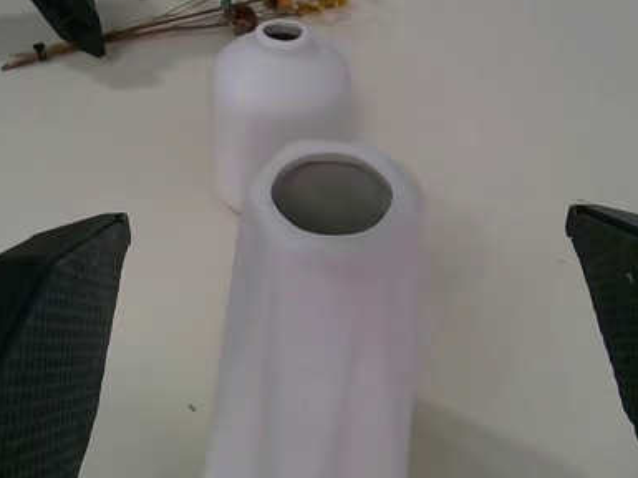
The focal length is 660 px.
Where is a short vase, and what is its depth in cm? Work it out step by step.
Pixel: (280, 107)
Edges: (213, 140), (342, 56)
Size in the image = sqrt((342 - 213)^2 + (140 - 56)^2) = 154 px
Real size: about 7.7 cm
Depth = focal length * real size / size in the image = 660 * 7.7 / 154 = 33.0 cm
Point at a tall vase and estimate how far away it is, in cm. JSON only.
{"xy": [315, 356], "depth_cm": 17.5}
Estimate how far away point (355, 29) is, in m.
0.500
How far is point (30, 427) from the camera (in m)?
0.067
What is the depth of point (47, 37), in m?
0.462
